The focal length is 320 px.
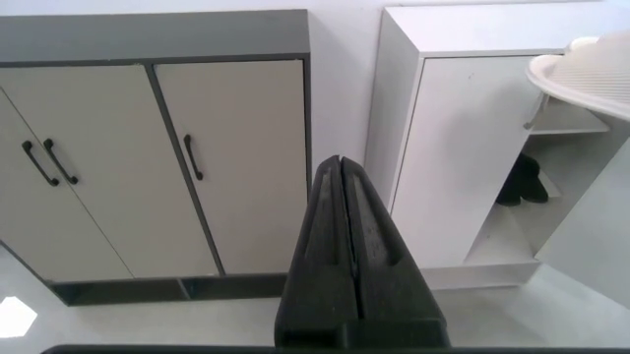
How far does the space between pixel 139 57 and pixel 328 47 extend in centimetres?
34.8

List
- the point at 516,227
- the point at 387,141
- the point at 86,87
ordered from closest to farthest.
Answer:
the point at 86,87 < the point at 387,141 < the point at 516,227

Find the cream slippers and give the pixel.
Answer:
(586, 68)

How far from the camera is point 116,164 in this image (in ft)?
1.681

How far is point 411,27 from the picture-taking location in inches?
19.44

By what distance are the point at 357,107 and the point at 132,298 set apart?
71.8cm

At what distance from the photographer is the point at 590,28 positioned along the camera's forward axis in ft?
1.586

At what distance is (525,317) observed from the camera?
771 millimetres

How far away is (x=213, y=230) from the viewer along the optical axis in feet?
2.056

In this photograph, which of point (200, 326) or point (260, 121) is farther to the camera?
point (200, 326)

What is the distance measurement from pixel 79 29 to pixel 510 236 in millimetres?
1002

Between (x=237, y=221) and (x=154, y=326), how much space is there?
1.269 ft

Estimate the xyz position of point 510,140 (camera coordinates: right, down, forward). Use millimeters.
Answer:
(321, -68, 514)

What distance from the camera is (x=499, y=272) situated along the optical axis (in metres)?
0.789

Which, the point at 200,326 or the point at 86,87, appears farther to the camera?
the point at 200,326

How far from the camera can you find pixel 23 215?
573 millimetres

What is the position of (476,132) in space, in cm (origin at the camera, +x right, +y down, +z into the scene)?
(25.9, -7.9, 50.1)

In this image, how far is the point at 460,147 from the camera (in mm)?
518
